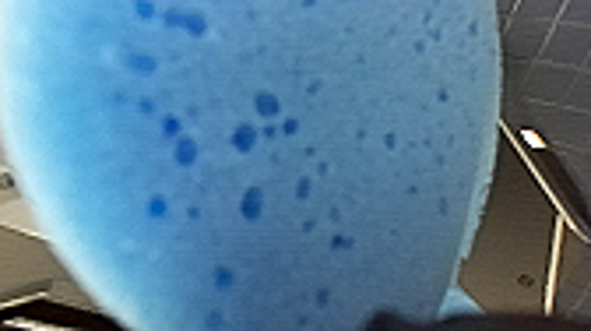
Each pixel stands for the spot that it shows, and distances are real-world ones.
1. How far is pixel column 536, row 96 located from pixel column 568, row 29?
8.9cm.
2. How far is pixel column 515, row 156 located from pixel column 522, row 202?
3.6cm.
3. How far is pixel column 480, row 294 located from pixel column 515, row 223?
7.2cm.
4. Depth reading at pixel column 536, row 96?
44.0cm.
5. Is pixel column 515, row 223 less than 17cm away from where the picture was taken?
No.
